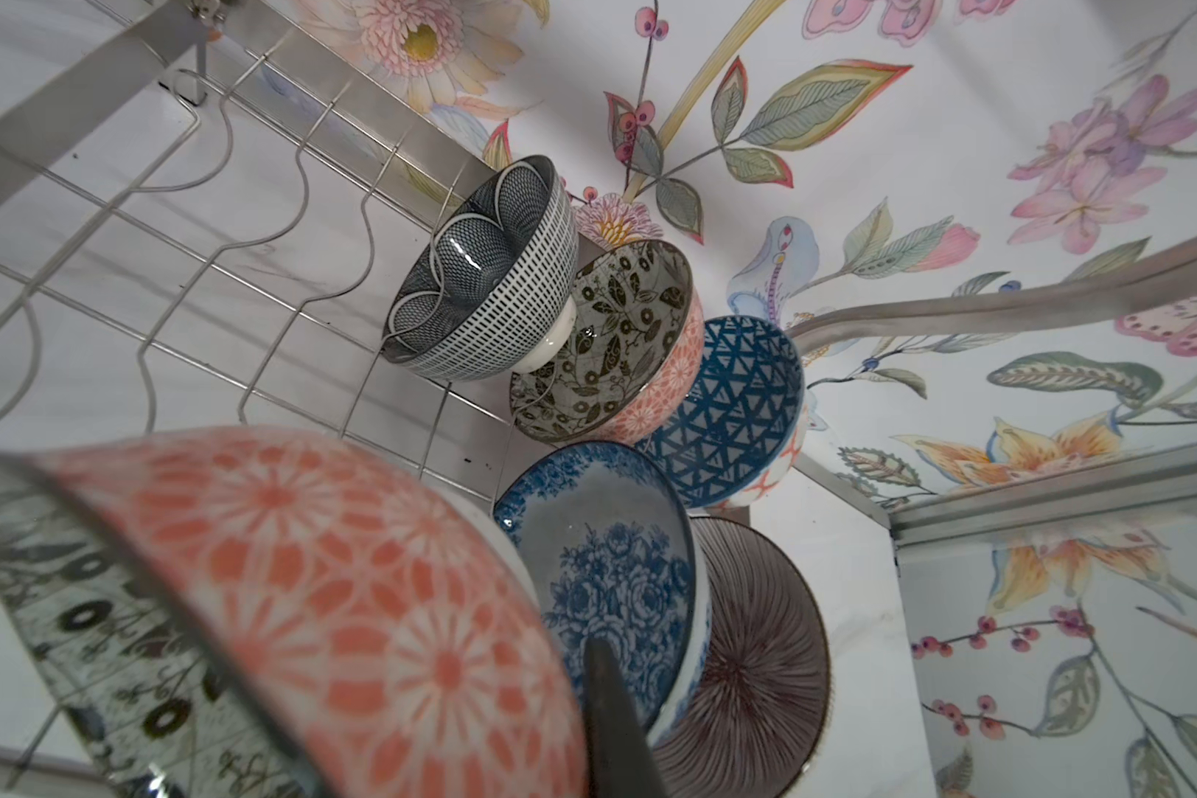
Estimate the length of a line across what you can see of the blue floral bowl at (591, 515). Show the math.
Real size: about 10.7 cm
Edge pixels: (560, 450), (682, 713)
Apparent size = sqrt((682 - 560)^2 + (713 - 450)^2) = 290 px
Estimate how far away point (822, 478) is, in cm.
51.5
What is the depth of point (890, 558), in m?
0.49
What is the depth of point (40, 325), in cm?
20.4
